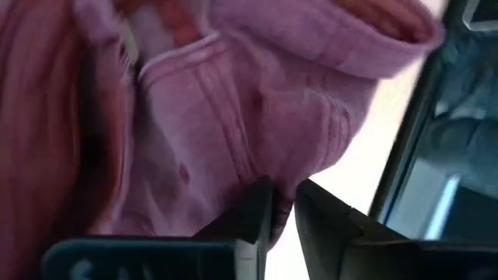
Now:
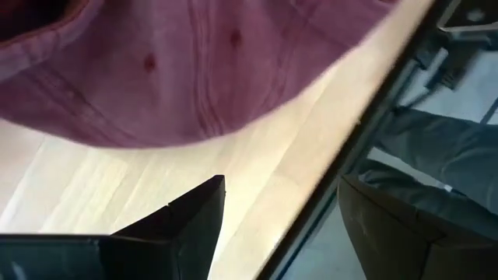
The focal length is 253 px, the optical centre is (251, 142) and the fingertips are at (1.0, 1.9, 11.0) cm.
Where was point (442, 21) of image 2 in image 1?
[467, 16]
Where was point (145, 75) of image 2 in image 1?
[186, 188]
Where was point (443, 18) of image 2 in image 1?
[466, 13]
